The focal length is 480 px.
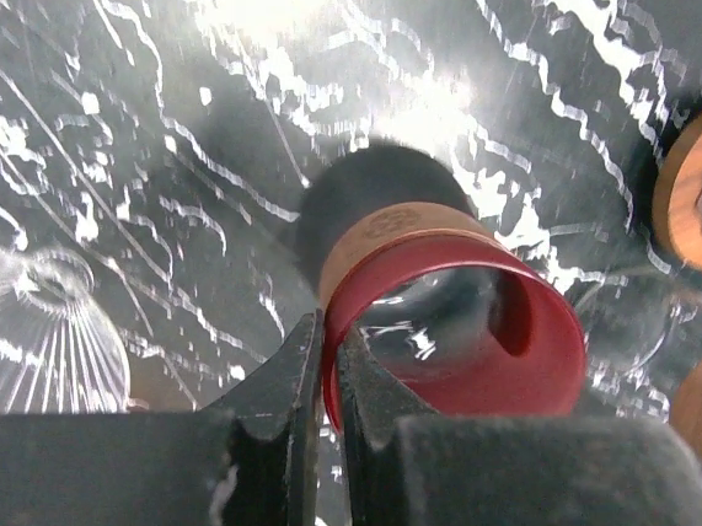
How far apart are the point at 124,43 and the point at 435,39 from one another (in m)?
0.139

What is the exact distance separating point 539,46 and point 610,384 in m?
0.235

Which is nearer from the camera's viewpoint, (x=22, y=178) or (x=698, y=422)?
(x=22, y=178)

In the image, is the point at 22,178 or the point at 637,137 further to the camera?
the point at 637,137

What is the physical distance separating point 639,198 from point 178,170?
0.856 feet

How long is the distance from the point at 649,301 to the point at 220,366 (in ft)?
0.911

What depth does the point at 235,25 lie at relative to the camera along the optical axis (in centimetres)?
20.6

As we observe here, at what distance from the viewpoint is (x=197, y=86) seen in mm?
211

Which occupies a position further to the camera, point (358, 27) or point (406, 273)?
point (358, 27)

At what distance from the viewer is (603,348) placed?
0.327 meters

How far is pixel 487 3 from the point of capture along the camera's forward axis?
0.228 m

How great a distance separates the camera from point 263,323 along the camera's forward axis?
0.261 meters

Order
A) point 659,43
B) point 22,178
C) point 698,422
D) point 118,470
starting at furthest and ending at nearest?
point 659,43
point 698,422
point 22,178
point 118,470

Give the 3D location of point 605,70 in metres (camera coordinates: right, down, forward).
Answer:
(0.133, -0.101, 0.255)

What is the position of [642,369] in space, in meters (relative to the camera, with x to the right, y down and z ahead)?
(0.206, 0.075, 0.345)

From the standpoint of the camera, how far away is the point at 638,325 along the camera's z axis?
32.8cm

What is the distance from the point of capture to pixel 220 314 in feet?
0.830

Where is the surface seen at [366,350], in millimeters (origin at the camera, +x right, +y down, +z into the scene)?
(4, 20, 110)

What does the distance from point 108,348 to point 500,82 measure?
0.794 feet

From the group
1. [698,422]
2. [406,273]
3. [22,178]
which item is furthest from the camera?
[698,422]

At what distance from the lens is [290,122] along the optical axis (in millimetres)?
226

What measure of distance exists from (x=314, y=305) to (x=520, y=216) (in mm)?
126

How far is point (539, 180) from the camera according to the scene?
0.884 feet
